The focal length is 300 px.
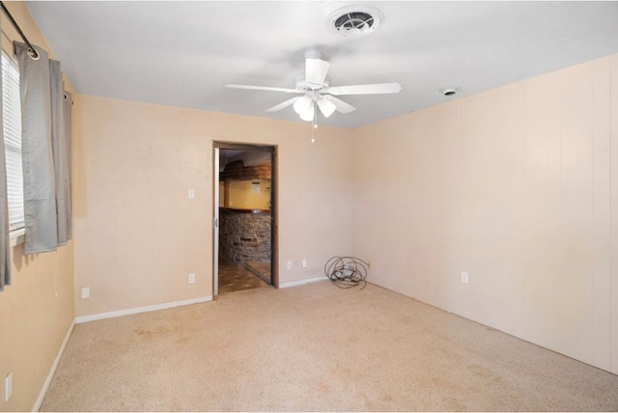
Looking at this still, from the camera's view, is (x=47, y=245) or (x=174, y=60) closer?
(x=47, y=245)

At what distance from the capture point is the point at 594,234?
7.63 feet

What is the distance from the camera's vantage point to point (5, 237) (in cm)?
124

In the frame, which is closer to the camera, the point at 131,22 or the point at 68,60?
the point at 131,22

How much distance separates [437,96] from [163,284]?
372 cm

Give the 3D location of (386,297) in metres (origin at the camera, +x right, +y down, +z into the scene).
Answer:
(0.99, 1.17, 3.87)

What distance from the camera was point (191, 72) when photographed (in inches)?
101

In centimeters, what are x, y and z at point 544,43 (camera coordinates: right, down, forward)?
(162, -112, 208)

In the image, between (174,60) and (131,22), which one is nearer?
(131,22)

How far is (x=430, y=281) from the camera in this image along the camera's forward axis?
3.61m

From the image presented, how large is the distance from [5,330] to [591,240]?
3766 mm

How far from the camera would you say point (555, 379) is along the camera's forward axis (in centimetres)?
216

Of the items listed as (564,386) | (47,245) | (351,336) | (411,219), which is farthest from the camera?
(411,219)

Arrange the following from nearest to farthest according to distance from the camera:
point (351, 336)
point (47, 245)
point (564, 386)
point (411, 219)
point (47, 245) < point (564, 386) < point (351, 336) < point (411, 219)

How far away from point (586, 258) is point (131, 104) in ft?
14.8

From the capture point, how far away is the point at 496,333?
2.87 metres

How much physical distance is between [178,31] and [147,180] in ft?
6.55

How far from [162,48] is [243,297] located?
288 cm

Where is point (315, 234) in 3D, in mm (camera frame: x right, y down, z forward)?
(95, 430, 4566)

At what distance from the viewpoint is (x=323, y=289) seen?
4172mm

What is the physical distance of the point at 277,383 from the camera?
2105mm

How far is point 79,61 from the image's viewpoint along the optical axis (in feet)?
7.75

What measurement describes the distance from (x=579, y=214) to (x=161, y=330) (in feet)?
12.4
